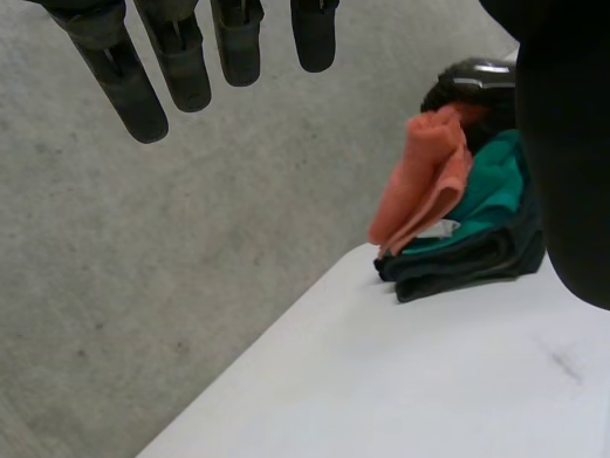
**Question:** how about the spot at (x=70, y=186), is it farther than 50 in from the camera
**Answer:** nope

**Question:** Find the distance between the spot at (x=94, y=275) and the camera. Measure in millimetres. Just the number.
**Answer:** 620

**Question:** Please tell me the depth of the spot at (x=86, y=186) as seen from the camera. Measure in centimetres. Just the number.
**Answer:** 64

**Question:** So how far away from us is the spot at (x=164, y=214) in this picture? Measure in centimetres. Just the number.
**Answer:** 71

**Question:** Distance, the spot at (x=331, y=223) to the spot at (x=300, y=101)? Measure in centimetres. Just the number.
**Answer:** 27

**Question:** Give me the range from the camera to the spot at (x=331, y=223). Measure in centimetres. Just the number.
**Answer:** 97

